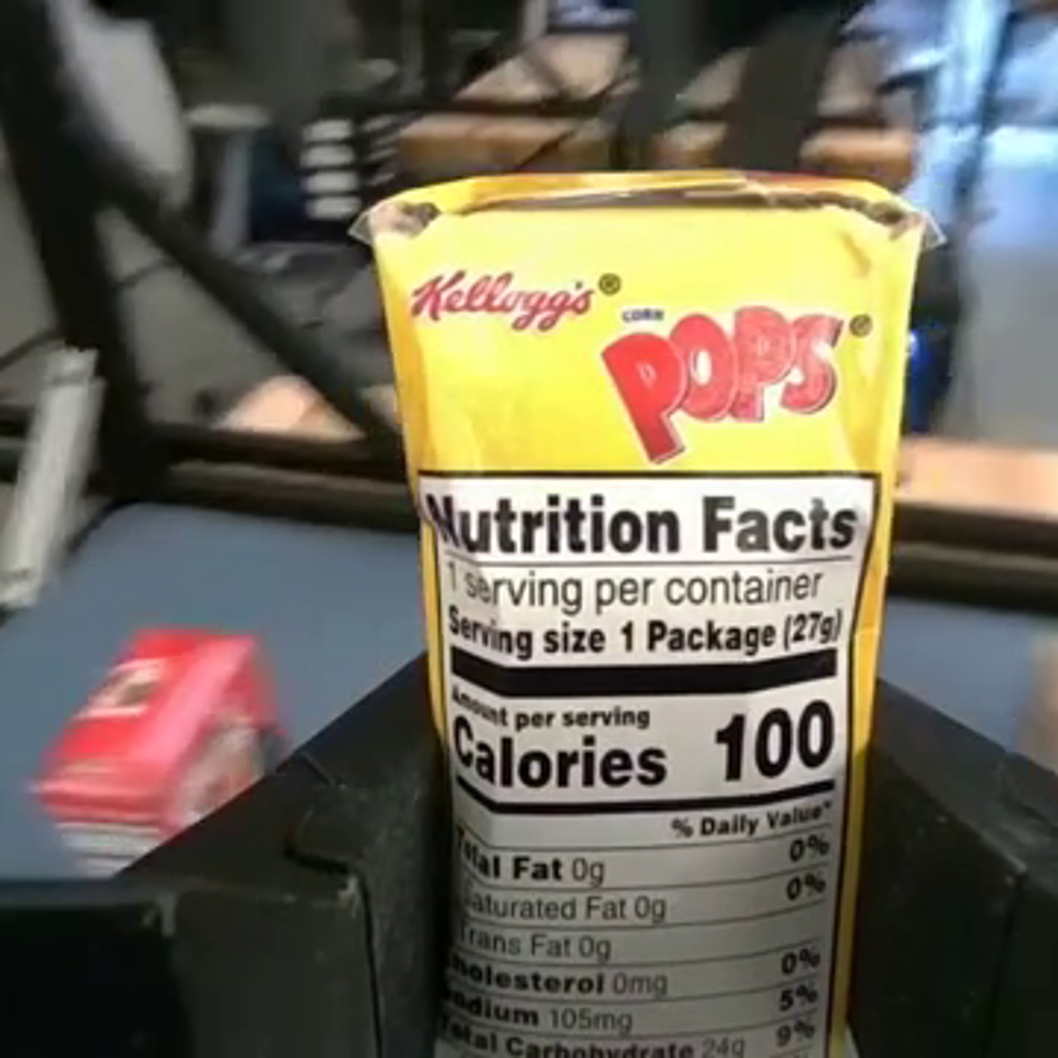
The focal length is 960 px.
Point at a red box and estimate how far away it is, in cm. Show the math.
Location: (168, 745)
Edge pixels: (46, 806), (263, 665)
Size in pixels = √((263 - 46)² + (806 - 665)²) = 259 px
Real size ≈ 8.2 cm
Distance from the camera = focal length × real size / size in pixels = 960 × 8.2 / 259 = 30.4 cm
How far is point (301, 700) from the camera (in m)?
0.475
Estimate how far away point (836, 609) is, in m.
0.072
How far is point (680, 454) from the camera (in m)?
0.068
